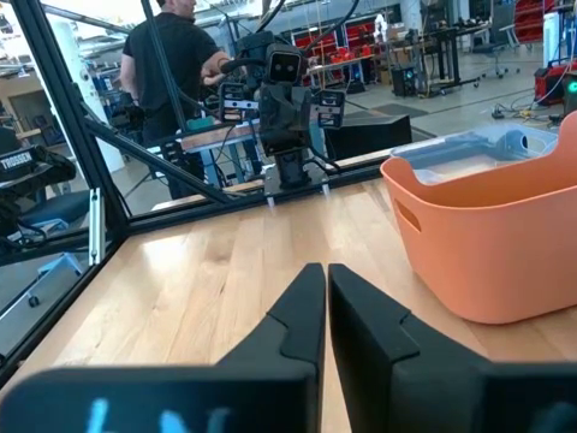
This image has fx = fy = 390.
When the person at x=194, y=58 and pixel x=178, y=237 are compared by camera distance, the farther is the person at x=194, y=58.
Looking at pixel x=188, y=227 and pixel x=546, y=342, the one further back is pixel x=188, y=227.
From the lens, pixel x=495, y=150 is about 65.3 centimetres away.
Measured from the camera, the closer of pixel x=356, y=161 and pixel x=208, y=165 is pixel x=356, y=161.
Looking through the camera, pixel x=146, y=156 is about 71.2 centimetres away.
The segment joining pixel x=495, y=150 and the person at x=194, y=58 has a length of 180.2 centimetres.
